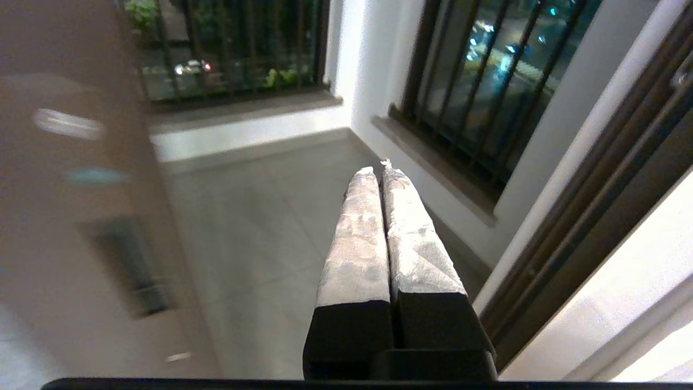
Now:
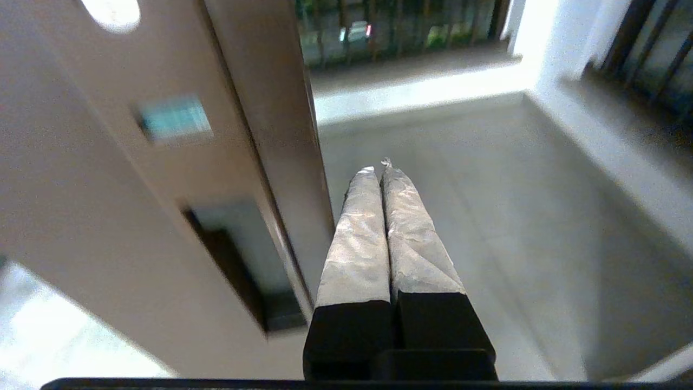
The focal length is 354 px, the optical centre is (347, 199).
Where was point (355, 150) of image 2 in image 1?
[194, 189]
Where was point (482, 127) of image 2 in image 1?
[317, 159]
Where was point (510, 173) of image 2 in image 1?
[343, 199]
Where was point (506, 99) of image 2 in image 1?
[335, 135]
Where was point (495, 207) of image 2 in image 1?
[332, 230]
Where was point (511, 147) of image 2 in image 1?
[342, 176]
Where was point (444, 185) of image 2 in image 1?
[286, 215]
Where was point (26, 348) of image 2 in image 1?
out of view
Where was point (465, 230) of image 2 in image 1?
[309, 255]
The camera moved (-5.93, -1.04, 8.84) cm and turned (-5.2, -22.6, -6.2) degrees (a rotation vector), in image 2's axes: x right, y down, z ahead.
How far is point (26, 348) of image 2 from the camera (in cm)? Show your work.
In image 1: out of view, so can't triangulate
Estimated depth ≈ 123.0 cm
